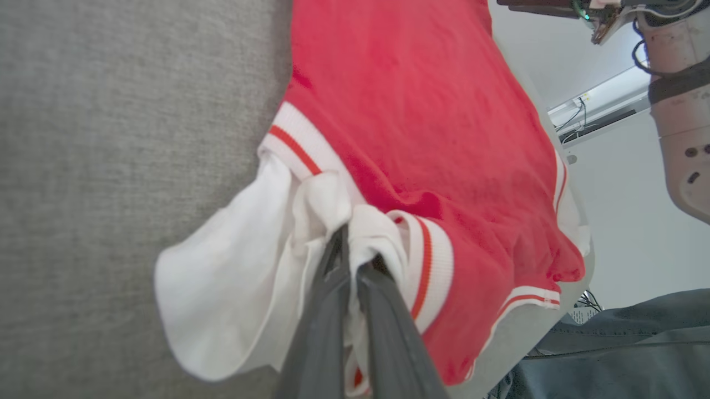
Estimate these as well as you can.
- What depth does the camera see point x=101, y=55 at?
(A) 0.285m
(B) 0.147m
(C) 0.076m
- C
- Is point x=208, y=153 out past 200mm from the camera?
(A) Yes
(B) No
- B
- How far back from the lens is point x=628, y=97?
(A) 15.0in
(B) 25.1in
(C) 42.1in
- C
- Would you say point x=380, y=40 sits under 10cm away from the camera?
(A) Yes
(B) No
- B
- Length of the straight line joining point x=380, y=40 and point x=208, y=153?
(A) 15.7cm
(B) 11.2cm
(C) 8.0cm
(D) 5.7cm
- B
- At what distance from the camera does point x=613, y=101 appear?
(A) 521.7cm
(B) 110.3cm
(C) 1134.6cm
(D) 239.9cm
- B
